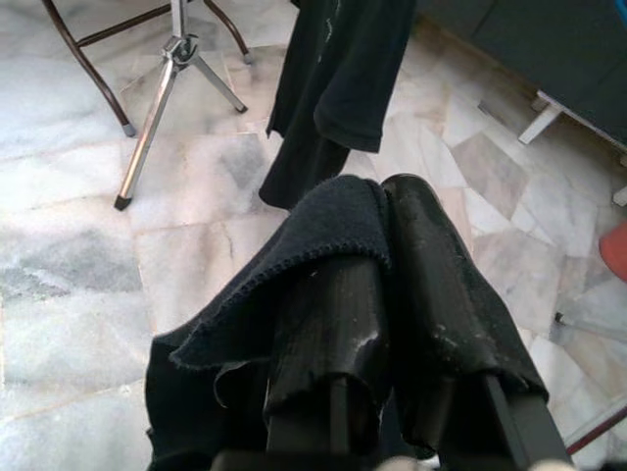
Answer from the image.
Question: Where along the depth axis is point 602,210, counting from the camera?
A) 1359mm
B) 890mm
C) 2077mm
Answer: A

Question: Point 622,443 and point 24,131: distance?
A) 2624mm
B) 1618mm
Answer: B

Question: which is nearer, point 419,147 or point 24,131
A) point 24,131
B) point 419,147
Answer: A

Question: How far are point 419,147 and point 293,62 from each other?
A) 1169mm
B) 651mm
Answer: B

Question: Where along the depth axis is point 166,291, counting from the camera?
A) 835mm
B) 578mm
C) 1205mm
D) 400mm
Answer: A

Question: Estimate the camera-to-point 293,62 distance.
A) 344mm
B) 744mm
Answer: B

